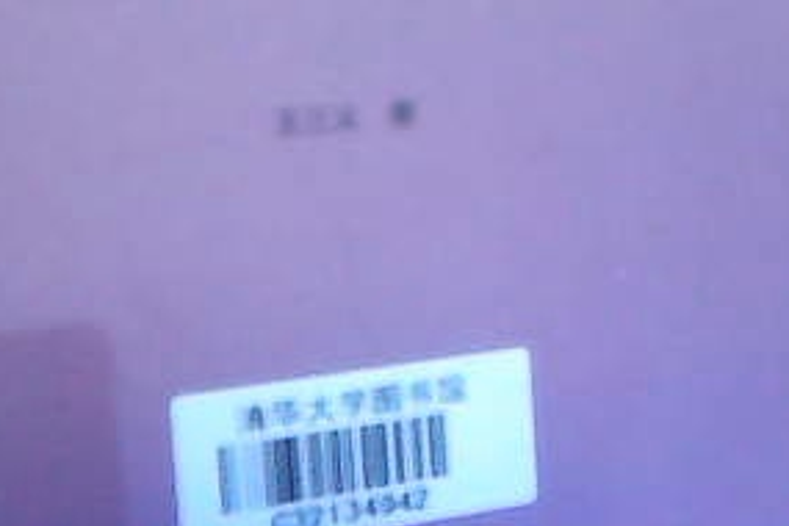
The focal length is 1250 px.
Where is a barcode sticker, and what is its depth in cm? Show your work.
Location: (294, 463)
Edge pixels: (175, 481), (534, 429)
Apparent size = sqrt((534 - 175)**2 + (481 - 429)**2) = 363 px
Real size ~ 4.2 cm
Distance = focal length * real size / apparent size = 1250 * 4.2 / 363 = 14.5 cm
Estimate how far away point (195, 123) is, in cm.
13.2
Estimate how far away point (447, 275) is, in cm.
14.3
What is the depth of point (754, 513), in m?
0.16
